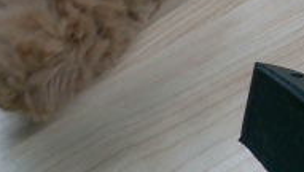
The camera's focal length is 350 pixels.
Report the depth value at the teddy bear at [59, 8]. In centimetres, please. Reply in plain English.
Somewhere near 13.5 centimeters.
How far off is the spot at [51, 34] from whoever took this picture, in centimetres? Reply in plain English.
That's 12.3 centimeters.
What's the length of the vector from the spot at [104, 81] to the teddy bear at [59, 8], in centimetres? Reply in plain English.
I get 4.0 centimeters.
